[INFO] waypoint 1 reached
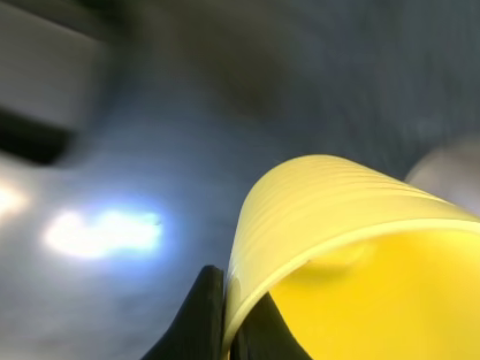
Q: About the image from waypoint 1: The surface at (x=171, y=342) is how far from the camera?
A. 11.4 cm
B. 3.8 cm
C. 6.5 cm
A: C
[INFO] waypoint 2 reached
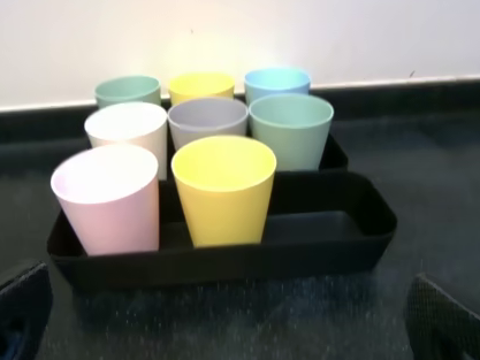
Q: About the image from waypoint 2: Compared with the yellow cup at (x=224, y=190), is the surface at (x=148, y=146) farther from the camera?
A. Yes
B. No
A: A
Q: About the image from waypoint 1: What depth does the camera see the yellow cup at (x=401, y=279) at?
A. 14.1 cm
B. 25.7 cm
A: A
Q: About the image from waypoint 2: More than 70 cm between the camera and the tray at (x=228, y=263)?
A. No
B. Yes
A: A
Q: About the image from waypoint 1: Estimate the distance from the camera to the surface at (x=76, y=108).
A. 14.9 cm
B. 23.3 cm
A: B
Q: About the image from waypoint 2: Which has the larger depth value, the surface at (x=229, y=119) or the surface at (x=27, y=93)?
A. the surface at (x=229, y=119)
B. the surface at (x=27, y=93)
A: B
